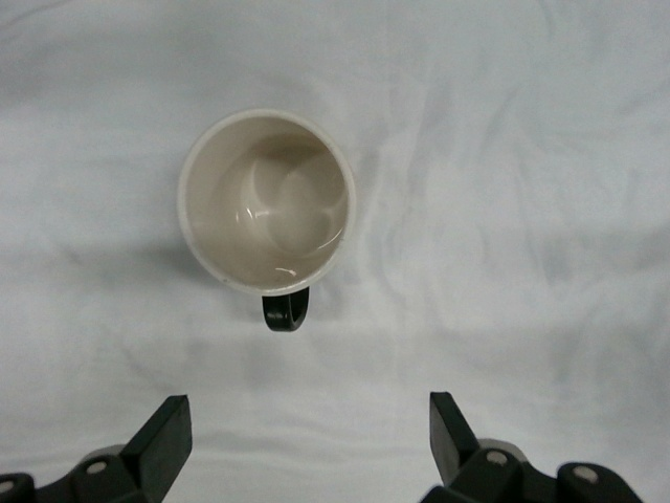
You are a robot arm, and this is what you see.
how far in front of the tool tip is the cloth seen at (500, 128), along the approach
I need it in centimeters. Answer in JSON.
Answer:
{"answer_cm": 12.8}
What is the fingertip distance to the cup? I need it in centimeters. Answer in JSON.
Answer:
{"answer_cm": 15.6}
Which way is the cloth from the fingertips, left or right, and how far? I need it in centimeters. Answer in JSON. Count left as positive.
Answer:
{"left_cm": -12.4}
